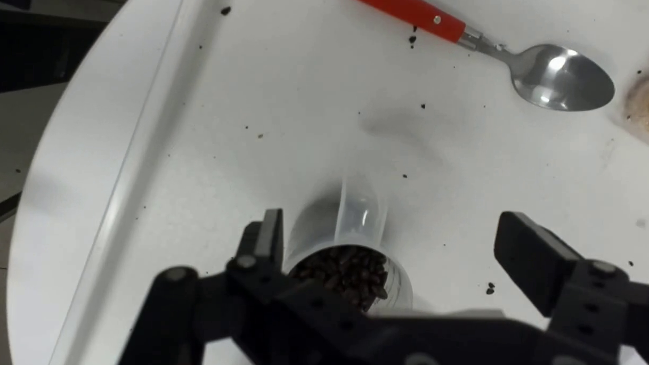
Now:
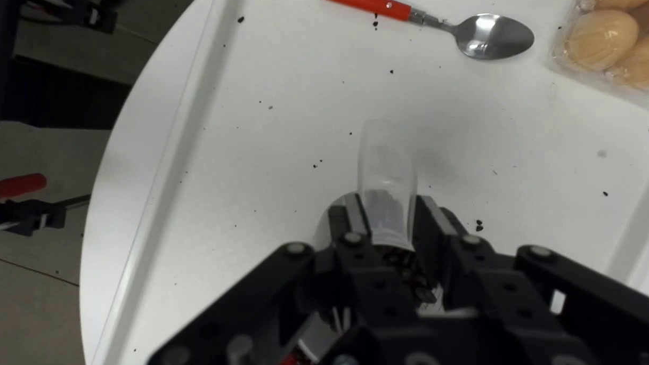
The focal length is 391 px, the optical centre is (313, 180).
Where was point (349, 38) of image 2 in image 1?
[375, 55]
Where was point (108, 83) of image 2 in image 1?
[32, 28]
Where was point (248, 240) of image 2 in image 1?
hidden
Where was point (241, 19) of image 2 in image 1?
[226, 10]
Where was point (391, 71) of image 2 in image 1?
[422, 106]
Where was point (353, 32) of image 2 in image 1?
[381, 47]
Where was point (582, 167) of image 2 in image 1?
[616, 235]
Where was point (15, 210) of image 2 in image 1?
out of view
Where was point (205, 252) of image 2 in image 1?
hidden
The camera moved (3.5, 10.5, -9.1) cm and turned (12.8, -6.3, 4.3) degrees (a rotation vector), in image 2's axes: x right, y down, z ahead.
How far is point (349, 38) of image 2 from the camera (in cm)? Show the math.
Match in image 1: (375, 55)
Lens distortion: small
Corrected for the turn = (375, 55) rotated by (-12.8, 6.3, -4.3) degrees = (410, 139)
Shift in y = 139 - 38 = 101 px
Pixels from centre = 139 - 180 = -41 px
Depth = (focal length × move down - pixels from centre × move ahead) / shift = (391 × 10.5 - (-41) × (-9.1)) / 101 = (4105.5 - 373.1) / 101 = 3732.4 / 101 = 37.0 cm
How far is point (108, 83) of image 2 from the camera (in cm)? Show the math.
Match in image 1: (32, 28)
Lens distortion: small
Corrected for the turn = (32, 28) rotated by (-12.8, 6.3, -4.3) degrees = (98, 146)
Shift in y = 146 - 83 = 63 px
Pixels from centre = 146 - 180 = -34 px
Depth = (focal length × move down - pixels from centre × move ahead) / shift = (391 × 10.5 - (-34) × (-9.1)) / 63 = (4105.5 - 309.4) / 63 = 3796.1 / 63 = 60.3 cm
